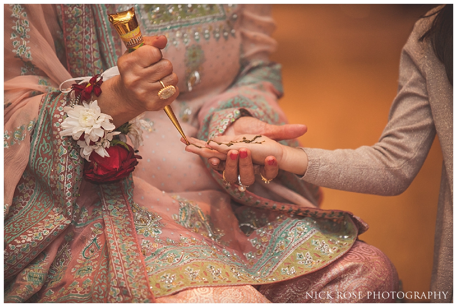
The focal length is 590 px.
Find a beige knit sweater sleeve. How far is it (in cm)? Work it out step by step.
Location: (393, 141)
Edge pixels: (349, 189), (430, 47)
Size in the image = √((430 − 349)² + (189 − 47)²) = 163 px
Physical size ≈ 19.3 cm
Distance = focal length × physical size / size in the image = 590 × 19.3 / 163 = 69.9 cm
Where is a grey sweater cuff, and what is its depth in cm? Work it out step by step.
Location: (311, 165)
Edge pixels: (311, 148), (311, 182)
Size in the image = 182 − 148 = 34 px
Physical size ≈ 3.9 cm
Distance = focal length × physical size / size in the image = 590 × 3.9 / 34 = 67.7 cm
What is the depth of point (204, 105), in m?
0.798
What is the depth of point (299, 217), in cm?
69.8
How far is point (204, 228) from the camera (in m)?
0.680
